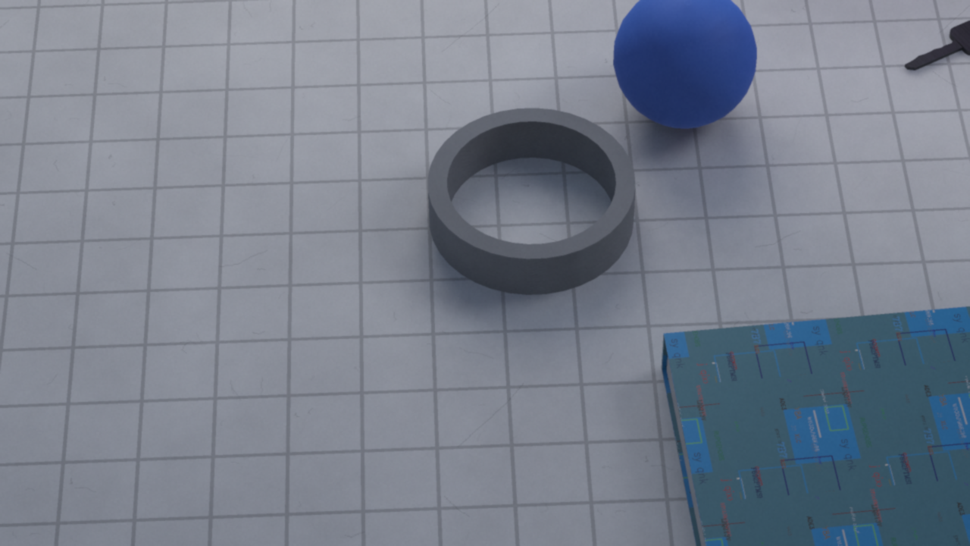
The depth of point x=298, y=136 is 47.8 in.
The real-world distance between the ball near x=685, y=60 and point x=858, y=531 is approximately 9.8 in.
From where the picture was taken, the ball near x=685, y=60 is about 45.9 in away.
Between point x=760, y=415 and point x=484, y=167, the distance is 8.0 in.
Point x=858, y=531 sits 40.6 in from the camera.
